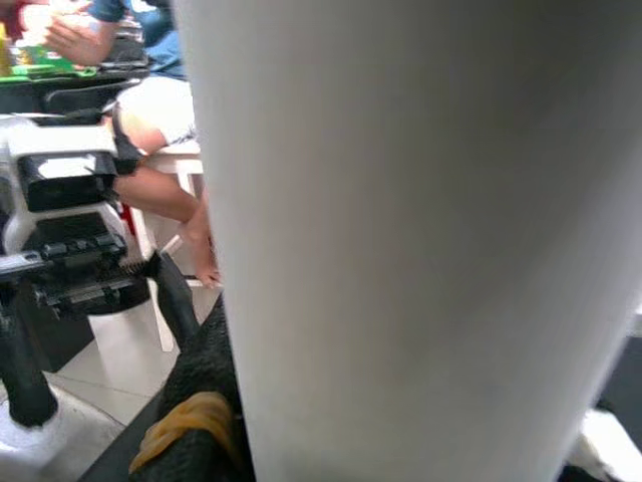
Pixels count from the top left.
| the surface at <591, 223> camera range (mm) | 46 |
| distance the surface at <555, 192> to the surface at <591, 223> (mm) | 7 |
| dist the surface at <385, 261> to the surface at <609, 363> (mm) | 43 |
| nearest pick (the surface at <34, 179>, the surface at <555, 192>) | surface at <555, 192> |
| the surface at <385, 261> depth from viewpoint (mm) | 47 |
